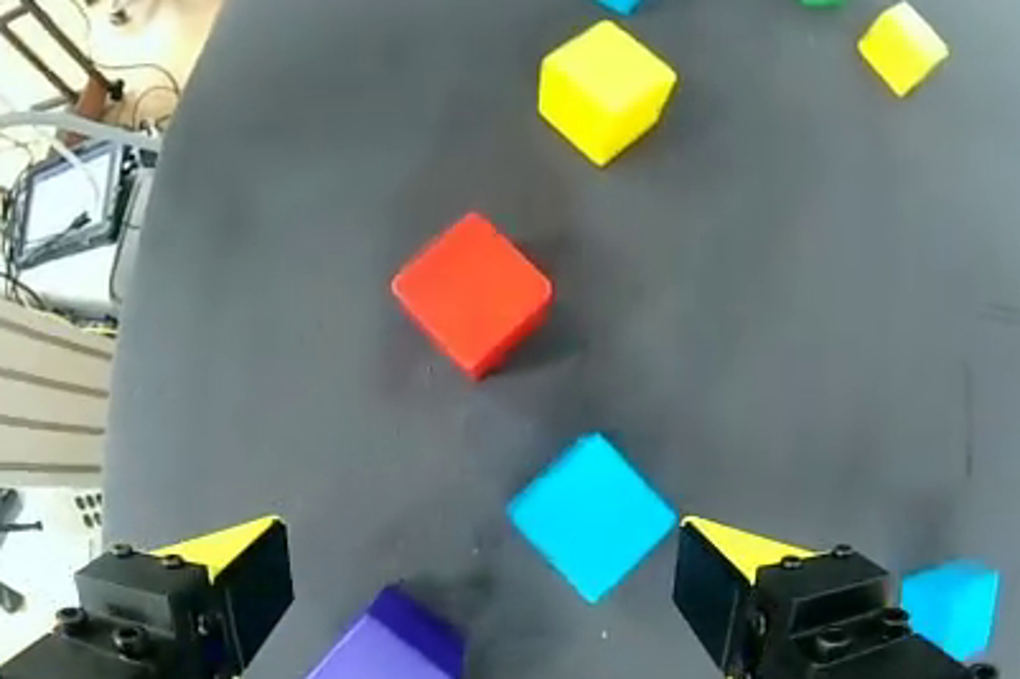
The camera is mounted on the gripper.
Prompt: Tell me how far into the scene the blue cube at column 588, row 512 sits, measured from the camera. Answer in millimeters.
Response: approx. 121 millimeters

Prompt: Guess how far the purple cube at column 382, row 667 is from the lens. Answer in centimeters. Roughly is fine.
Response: approx. 11 centimeters

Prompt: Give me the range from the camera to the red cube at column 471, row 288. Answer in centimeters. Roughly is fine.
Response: approx. 13 centimeters

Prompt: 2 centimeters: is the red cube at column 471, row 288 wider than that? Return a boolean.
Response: true

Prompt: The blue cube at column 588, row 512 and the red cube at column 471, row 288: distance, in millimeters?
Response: approx. 61 millimeters

